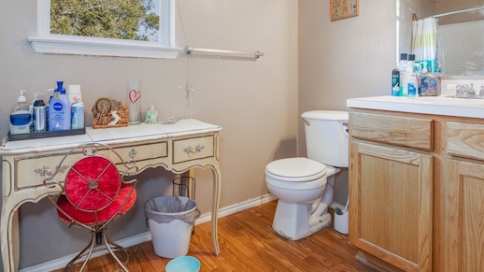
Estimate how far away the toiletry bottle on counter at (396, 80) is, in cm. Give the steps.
Edge pixels: (395, 67), (395, 96)
Real size ≈ 18.2 cm
Size in pixels = 96 - 67 = 29 px
Focal length ≈ 300 px
Depth = focal length × real size / size in pixels = 300 × 18.2 / 29 = 188.3 cm
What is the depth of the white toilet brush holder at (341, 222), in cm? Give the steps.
Edge pixels: (341, 208), (341, 233)
Real size ≈ 17.8 cm
Size in pixels = 233 - 208 = 25 px
Depth = focal length × real size / size in pixels = 300 × 17.8 / 25 = 213.6 cm
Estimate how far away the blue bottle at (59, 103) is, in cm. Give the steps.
Edge pixels: (59, 80), (59, 131)
Real size ≈ 25.3 cm
Size in pixels = 131 - 80 = 51 px
Depth = focal length × real size / size in pixels = 300 × 25.3 / 51 = 148.8 cm
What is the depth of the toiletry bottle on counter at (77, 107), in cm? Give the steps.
Edge pixels: (74, 84), (78, 129)
Real size ≈ 23.7 cm
Size in pixels = √((78 - 74)² + (129 - 84)²) = 45 px
Depth = focal length × real size / size in pixels = 300 × 23.7 / 45 = 158.0 cm
